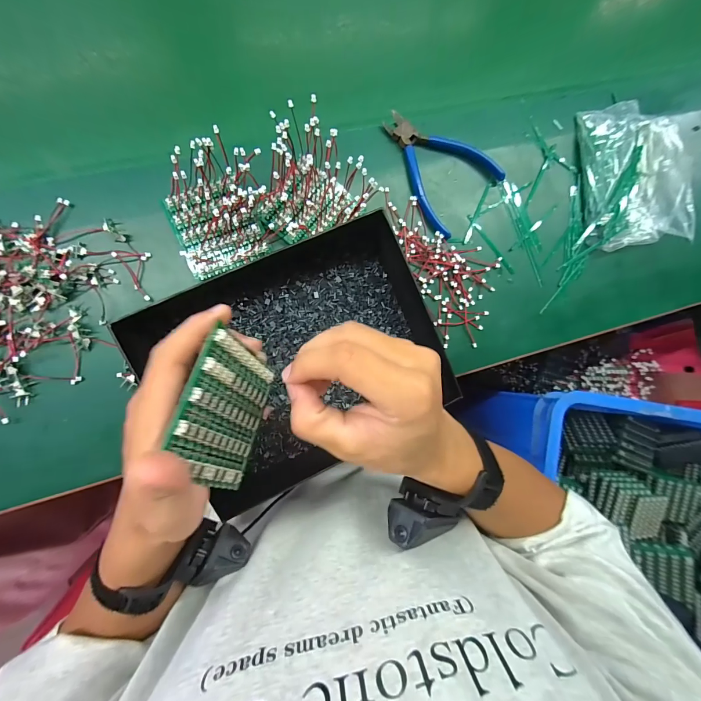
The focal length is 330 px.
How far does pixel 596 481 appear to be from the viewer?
0.599 meters

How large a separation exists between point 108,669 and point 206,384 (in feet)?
0.699

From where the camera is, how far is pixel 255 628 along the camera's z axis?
7.87 inches

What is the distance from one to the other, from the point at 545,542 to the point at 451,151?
0.409 metres

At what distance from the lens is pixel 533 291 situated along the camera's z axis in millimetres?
408

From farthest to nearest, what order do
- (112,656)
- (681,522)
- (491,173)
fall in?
(681,522) → (491,173) → (112,656)

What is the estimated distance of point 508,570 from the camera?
10.17 inches

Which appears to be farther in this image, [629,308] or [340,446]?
[629,308]

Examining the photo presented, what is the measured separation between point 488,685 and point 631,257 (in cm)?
46.8

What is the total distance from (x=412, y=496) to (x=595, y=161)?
45.0 centimetres

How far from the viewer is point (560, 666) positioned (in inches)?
6.85

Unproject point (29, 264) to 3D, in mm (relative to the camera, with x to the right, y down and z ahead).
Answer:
(-294, -78, 306)

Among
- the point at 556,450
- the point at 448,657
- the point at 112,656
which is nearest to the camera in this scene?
the point at 448,657

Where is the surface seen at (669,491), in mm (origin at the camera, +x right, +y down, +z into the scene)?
(617, 273, 645)

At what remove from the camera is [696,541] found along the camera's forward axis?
639mm

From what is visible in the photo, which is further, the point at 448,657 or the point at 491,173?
the point at 491,173

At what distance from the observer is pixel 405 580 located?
0.724 ft

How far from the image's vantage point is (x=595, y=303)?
416mm

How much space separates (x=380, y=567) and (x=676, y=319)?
3.763 ft

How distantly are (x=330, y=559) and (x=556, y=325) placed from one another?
1.200 feet

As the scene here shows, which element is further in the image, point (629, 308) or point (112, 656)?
point (629, 308)

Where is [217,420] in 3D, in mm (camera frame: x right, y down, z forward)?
(-80, 42, 201)

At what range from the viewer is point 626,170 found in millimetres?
405
